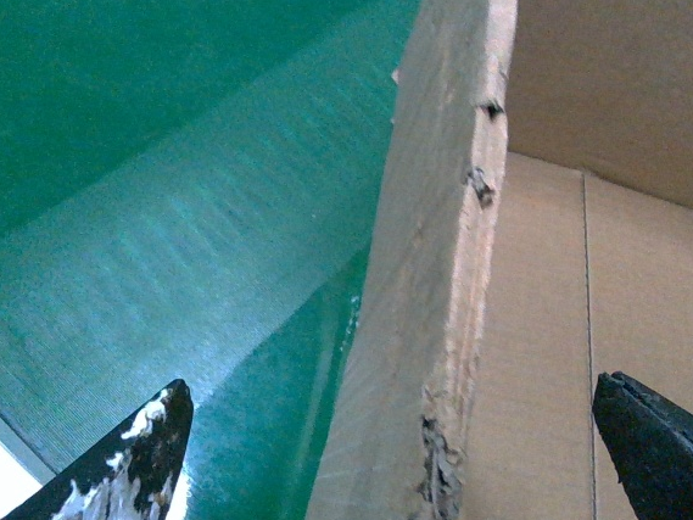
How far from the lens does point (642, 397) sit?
90 millimetres

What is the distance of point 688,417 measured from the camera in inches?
3.17

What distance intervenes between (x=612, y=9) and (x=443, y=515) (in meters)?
0.29

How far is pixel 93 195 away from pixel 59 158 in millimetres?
35

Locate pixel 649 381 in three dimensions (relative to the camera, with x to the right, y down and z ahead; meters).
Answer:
(0.204, 0.082, 0.320)

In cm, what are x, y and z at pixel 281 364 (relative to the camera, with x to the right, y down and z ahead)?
(-3.8, 6.2, 28.8)

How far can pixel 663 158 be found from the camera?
1.159 feet

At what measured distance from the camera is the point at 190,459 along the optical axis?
0.26m

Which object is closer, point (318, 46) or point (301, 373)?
point (301, 373)

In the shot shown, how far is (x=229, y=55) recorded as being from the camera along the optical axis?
0.39 metres

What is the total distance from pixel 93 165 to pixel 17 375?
13.9 cm

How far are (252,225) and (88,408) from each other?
0.468ft

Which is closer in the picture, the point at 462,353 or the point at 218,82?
the point at 462,353

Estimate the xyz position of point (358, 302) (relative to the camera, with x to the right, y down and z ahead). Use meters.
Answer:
(0.007, 0.026, 0.299)

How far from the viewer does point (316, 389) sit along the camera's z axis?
28.6 centimetres

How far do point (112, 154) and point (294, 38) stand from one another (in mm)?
174

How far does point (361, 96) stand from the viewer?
15.38 inches

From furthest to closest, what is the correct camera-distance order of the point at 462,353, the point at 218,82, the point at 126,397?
1. the point at 218,82
2. the point at 126,397
3. the point at 462,353

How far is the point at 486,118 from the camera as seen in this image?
126mm

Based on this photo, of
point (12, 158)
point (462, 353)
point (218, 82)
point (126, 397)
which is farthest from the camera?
point (218, 82)

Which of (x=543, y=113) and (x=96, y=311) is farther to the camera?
(x=543, y=113)

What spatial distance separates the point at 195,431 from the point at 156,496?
0.634ft

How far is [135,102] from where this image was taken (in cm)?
35.1
